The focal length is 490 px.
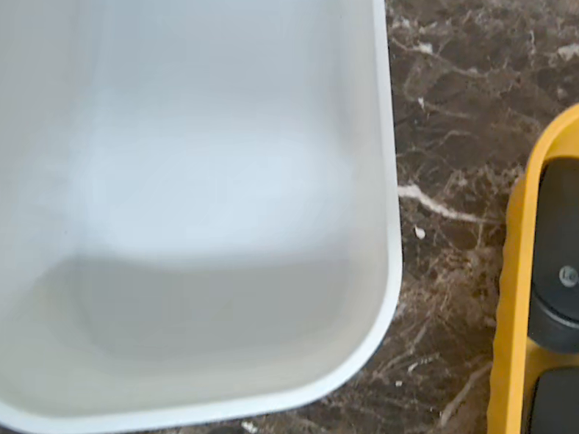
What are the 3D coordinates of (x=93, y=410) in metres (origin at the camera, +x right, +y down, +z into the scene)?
(-0.065, 0.063, 0.205)

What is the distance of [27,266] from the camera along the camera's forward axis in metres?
0.25

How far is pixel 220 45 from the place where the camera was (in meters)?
0.29

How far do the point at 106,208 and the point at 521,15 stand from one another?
10.19 inches

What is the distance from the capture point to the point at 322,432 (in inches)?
9.86

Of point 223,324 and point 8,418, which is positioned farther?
point 223,324

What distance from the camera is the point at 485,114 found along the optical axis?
0.891 ft

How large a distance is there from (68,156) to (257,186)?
0.09 meters

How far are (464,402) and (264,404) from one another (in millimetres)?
114

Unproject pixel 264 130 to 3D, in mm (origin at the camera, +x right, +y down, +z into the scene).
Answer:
(-11, -45, 279)

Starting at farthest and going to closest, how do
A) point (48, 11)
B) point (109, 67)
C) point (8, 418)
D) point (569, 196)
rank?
point (109, 67), point (48, 11), point (569, 196), point (8, 418)

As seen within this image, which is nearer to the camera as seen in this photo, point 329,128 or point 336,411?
point 336,411

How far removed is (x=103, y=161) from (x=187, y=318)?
0.09 m

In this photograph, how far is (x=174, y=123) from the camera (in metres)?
0.28

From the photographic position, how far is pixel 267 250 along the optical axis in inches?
10.52

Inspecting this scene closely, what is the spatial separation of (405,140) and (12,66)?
0.18 meters

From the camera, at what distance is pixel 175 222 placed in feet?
0.90

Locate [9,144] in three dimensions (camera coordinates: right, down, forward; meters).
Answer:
(-0.111, -0.030, 0.240)

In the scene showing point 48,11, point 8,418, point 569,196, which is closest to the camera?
point 8,418

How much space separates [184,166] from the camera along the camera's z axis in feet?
0.91

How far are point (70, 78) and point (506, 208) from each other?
238 millimetres

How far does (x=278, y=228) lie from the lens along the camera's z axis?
0.882ft

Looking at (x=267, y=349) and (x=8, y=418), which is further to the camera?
(x=267, y=349)
